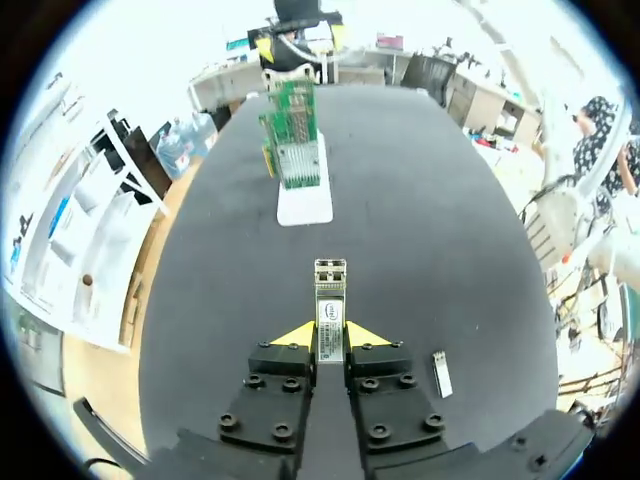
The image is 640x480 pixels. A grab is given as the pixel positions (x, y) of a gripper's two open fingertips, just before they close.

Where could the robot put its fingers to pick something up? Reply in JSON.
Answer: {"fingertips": [[427, 381], [453, 369]]}

